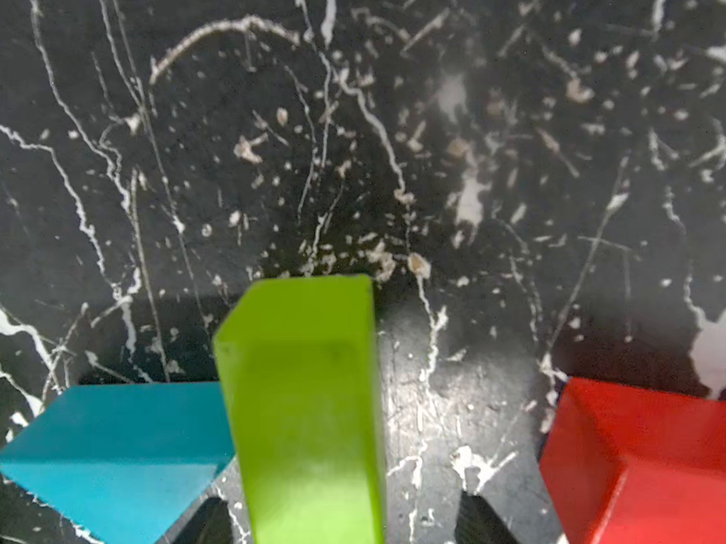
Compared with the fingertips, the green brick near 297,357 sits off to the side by one centimetre to the left.
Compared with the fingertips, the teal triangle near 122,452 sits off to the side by five centimetres to the left.
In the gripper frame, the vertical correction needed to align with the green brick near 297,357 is four centimetres up.
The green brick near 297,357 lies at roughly eight centimetres from the camera.
